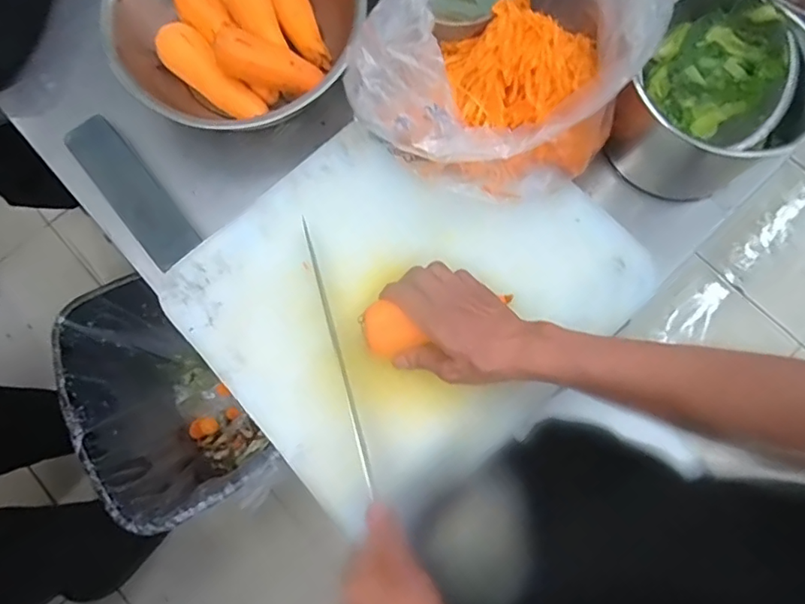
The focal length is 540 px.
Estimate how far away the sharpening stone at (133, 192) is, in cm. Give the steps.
Edges: (81, 123), (183, 256)
Real span ≈ 17.8 cm
Span in the image = sqrt((183 - 81)^2 + (256 - 123)^2) = 168 px
Distance = focal length * real span / span in the image = 540 * 17.8 / 168 = 57.2 cm
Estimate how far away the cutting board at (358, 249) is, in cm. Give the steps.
Edges: (271, 441), (580, 189)
Real span ≈ 39.5 cm
Span in the image = sqrt((580 - 271)^2 + (441 - 189)^2) = 399 px
Distance = focal length * real span / span in the image = 540 * 39.5 / 399 = 53.5 cm
